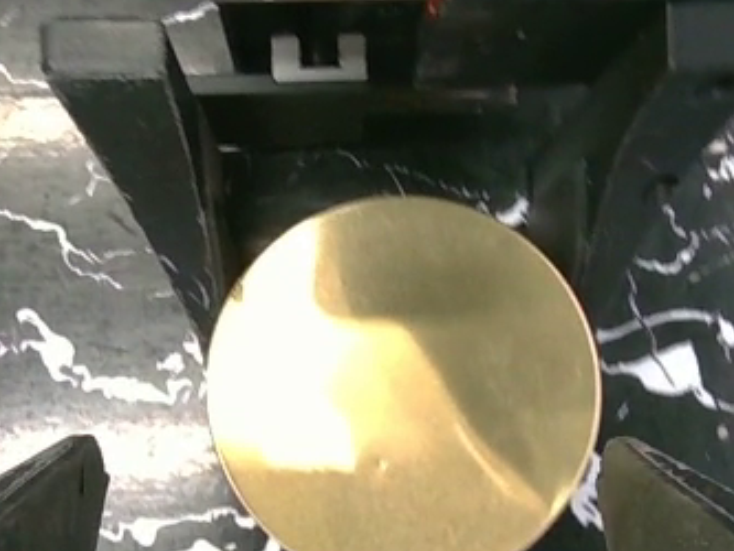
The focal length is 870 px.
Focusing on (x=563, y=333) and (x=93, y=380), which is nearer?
(x=563, y=333)

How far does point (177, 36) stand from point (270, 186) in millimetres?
53

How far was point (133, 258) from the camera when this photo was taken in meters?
0.248

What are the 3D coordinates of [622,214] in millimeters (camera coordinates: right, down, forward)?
(56, -13, 190)

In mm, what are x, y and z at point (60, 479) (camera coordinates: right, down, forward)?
(-46, 30, 126)

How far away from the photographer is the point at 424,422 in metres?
0.175

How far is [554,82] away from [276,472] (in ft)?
0.336

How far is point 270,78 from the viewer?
19.7cm

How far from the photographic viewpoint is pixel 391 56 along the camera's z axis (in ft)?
0.679

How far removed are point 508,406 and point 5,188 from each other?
0.162 m

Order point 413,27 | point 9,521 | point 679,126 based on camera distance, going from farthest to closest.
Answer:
point 413,27 > point 679,126 > point 9,521

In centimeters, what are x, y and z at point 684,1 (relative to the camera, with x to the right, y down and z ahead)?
(5.5, -4.7, 15.3)

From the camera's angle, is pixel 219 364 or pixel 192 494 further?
pixel 192 494

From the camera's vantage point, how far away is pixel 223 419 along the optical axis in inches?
6.90

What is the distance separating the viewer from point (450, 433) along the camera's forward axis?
6.90 inches

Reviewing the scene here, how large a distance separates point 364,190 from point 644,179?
0.091 metres

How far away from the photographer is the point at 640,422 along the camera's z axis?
0.800 feet

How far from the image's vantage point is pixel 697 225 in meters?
0.253

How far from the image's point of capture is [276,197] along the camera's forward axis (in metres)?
0.252

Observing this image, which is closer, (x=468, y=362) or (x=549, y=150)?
(x=468, y=362)

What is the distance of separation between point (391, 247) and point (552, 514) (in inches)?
2.52

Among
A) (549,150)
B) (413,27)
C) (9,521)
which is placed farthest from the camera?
(549,150)
